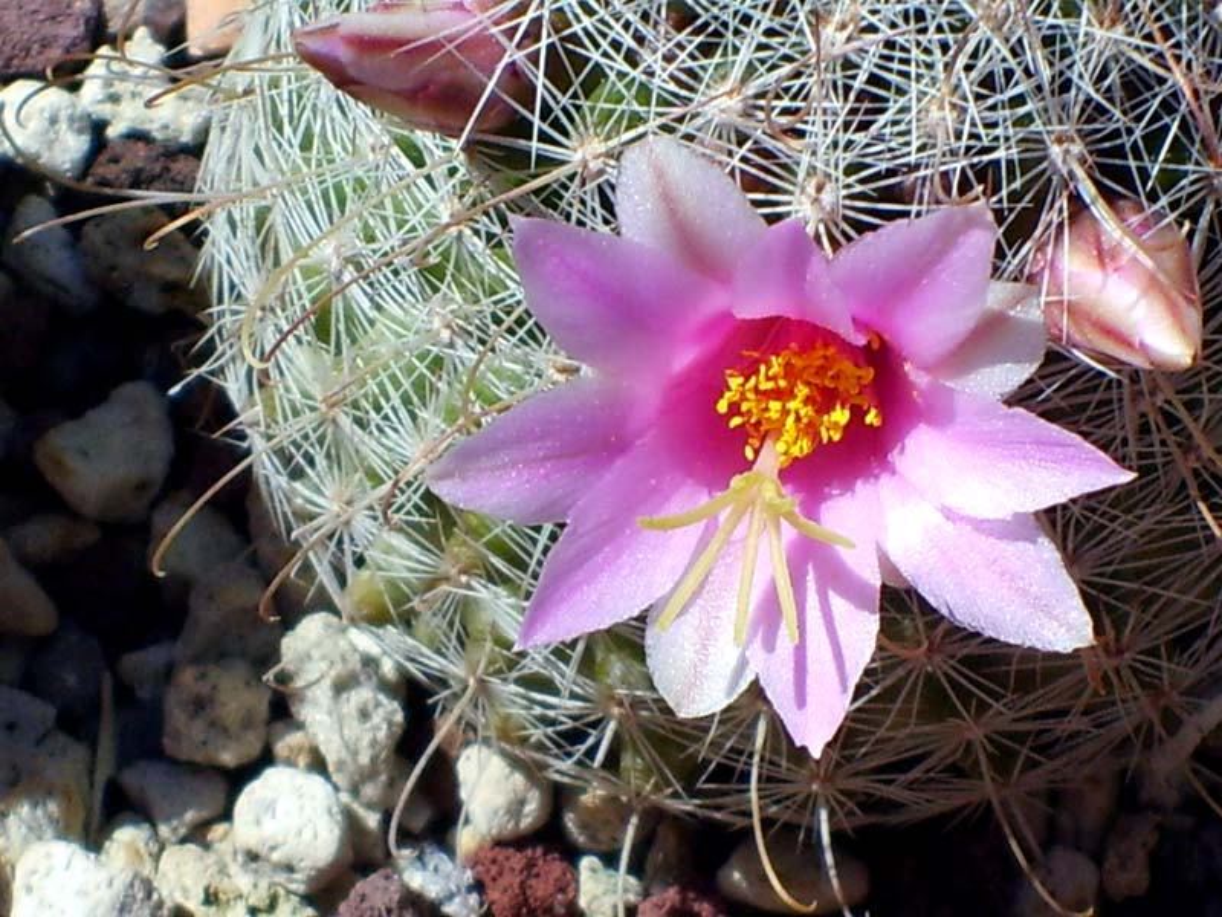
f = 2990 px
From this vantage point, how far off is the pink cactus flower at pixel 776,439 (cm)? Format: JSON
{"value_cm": 16.2}

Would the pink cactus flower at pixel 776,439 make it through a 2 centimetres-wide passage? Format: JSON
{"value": false}

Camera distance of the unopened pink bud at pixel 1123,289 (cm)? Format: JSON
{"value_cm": 16.0}

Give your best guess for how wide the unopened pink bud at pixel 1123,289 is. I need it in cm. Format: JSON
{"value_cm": 0.8}

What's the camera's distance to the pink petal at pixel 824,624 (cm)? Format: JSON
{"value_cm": 15.9}

